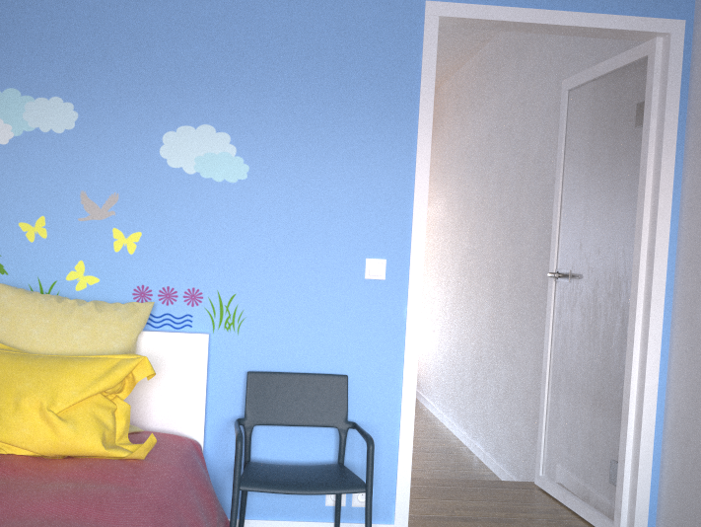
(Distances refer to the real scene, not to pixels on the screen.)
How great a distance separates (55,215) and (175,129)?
0.56m

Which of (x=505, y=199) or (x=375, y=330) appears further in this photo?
(x=505, y=199)

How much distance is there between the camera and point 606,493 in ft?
12.3

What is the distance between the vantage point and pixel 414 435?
275 inches

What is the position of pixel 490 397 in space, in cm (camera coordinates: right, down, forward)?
(98, 94, 615)

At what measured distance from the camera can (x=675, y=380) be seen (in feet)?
11.4

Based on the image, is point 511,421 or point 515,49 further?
point 515,49

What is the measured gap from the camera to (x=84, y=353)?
116 inches

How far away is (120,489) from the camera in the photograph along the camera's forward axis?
93.0 inches

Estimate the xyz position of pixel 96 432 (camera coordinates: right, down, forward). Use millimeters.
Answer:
(-779, 518, 2632)

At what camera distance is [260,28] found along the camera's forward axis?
336 cm

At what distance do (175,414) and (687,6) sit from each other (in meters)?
2.55

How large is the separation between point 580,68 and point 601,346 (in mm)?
1671

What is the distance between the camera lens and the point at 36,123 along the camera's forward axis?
3.28 m

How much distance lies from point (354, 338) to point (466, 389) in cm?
361

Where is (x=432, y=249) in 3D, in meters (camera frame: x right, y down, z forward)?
(0.80, -0.14, 8.59)

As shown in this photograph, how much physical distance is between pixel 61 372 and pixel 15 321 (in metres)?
0.41

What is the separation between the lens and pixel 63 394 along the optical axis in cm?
263

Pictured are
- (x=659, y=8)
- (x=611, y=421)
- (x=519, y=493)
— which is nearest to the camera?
(x=659, y=8)

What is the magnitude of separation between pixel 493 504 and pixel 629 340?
3.46 feet

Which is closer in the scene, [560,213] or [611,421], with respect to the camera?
[611,421]

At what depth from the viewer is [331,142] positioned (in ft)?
11.1

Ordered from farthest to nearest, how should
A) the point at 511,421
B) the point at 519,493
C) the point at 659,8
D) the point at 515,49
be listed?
the point at 515,49, the point at 511,421, the point at 519,493, the point at 659,8
